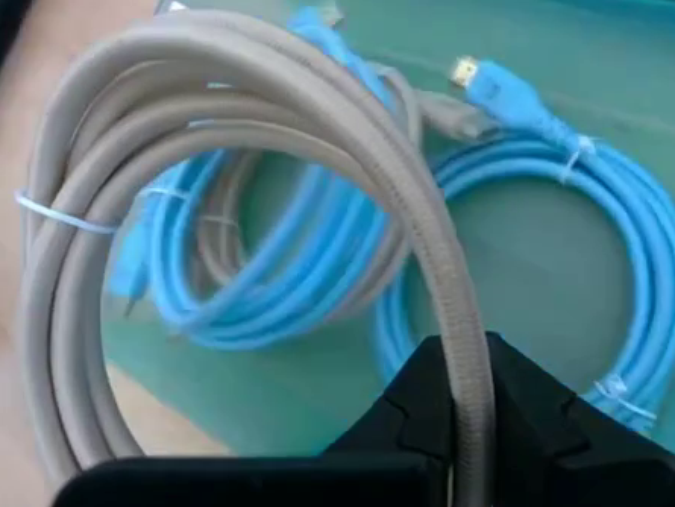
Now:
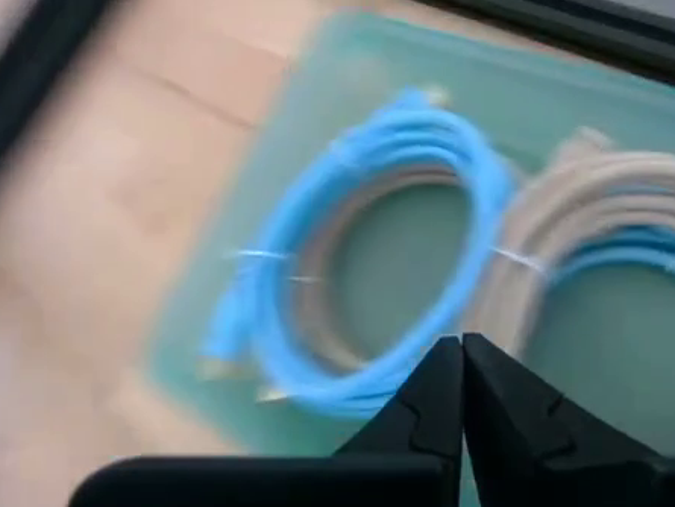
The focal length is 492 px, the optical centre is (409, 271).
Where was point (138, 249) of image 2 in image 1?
hidden
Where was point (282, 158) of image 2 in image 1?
hidden
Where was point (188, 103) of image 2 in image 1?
hidden
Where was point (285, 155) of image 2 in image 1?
hidden
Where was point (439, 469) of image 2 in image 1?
on the gripper
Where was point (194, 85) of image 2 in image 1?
hidden
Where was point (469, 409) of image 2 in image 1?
on the gripper
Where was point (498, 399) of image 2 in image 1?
on the gripper
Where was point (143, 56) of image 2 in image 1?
[67, 27]
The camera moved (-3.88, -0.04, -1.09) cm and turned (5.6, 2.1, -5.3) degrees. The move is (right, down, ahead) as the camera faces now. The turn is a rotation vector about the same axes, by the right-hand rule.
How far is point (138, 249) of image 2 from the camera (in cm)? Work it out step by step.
Same point in image 1: hidden, so can't triangulate
Estimated depth ~ 30.0 cm
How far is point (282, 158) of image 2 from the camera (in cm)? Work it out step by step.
Same point in image 1: hidden, so can't triangulate
Estimated depth ~ 28.4 cm
